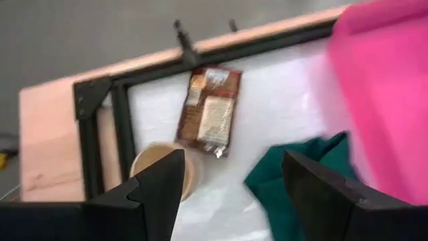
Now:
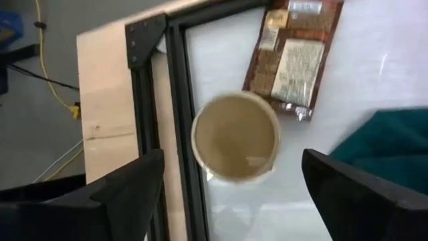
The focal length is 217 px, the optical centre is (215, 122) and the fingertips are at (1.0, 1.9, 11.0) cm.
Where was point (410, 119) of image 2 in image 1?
[295, 149]
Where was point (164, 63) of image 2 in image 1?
[109, 115]
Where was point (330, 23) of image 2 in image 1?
[235, 86]
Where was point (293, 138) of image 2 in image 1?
[215, 171]
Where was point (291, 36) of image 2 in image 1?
[209, 94]
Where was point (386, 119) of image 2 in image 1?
[277, 151]
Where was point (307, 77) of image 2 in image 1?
[223, 124]
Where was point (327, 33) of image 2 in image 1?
[234, 92]
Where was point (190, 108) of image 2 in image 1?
[132, 152]
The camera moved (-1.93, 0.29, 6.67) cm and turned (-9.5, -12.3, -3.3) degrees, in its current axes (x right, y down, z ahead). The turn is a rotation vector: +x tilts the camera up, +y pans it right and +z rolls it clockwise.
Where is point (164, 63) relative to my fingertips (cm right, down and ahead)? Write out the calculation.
Match in image 1: (109, 115)
Lens distortion: small
With the camera's turn undone = (109, 115) rotated by (9.5, 12.3, 3.3) degrees = (162, 76)
Parallax in y = 76 - 63 = 13 px
Pixels from centre = 76 - 122 = -46 px
Depth = (focal length · move down - pixels from centre · move ahead) / parallax = (217 · 0.29 - (-46) · 6.67) / 13 = (62.93 - (-306.82)) / 13 = 369.75 / 13 = 28.4 cm
Right of the camera = (x - centre x) · depth / focal length = (164 - 215) · 28.4 / 217 = -6.7 cm
Down from the camera = (y - centre y) · depth / focal length = (63 - 122) · 28.4 / 217 = -7.7 cm
From the fingertips = (right, down, depth) - fingertips = (-6.7, -7.7, 28.4) - (1.0, 1.9, 11.0) = (-7.7, -9.6, 17.4) cm
Between the fingers? no
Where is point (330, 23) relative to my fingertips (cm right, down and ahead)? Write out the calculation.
Match in image 1: (235, 86)
Lens distortion: small
With the camera's turn undone = (235, 86) rotated by (9.5, 12.3, 3.3) degrees = (289, 48)
Parallax in x = 289 - 330 = -41 px
Pixels from centre = 289 - 215 = 74 px
Depth = (focal length · move right - pixels from centre · move ahead) / parallax = (217 · (-1.93) - 74 · 6.67) / (-41) = (-418.81 - 493.58) / (-41) = -912.39 / (-41) = 22.3 cm
Right of the camera = (x - centre x) · depth / focal length = (330 - 215) · 22.3 / 217 = 11.8 cm
Down from the camera = (y - centre y) · depth / focal length = (23 - 122) · 22.3 / 217 = -10.2 cm
From the fingertips = (right, down, depth) - fingertips = (11.8, -10.2, 22.3) - (1.0, 1.9, 11.0) = (10.8, -12.1, 11.3) cm
Between the fingers? no
